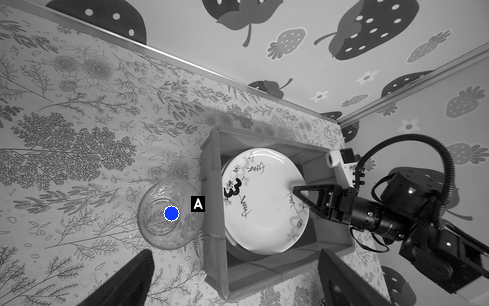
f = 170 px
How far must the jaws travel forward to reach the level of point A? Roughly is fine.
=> It's 17 cm.
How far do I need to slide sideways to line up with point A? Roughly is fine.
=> Estimate: 12 cm left.
